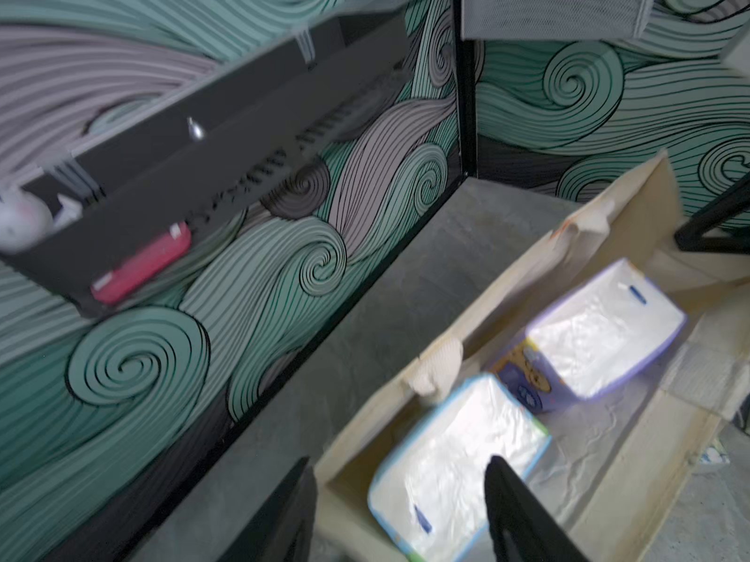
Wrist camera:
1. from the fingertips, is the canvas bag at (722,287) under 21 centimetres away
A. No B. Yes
A.
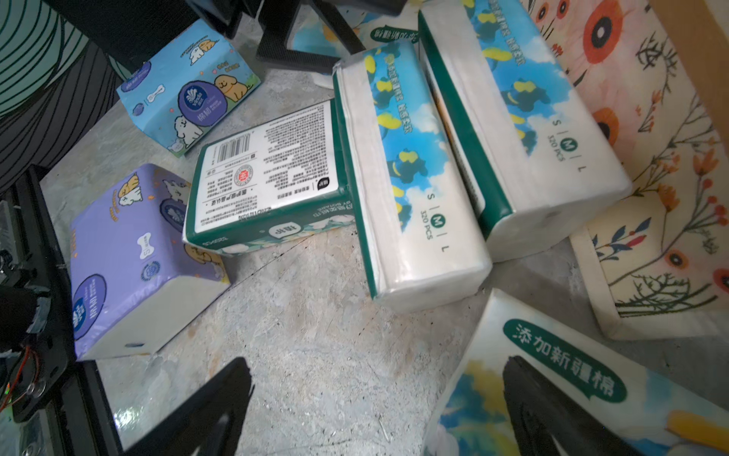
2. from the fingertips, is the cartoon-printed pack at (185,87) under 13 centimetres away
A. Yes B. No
B.
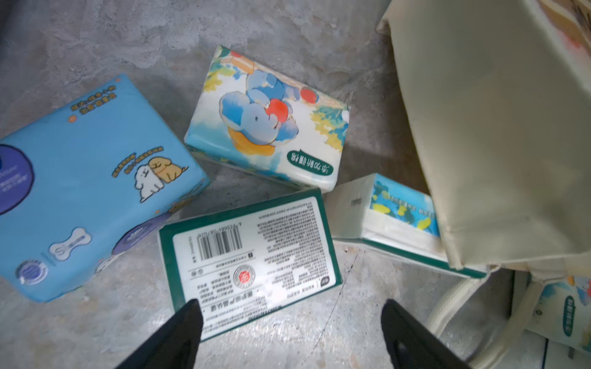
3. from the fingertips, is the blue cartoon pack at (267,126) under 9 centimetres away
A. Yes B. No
B.
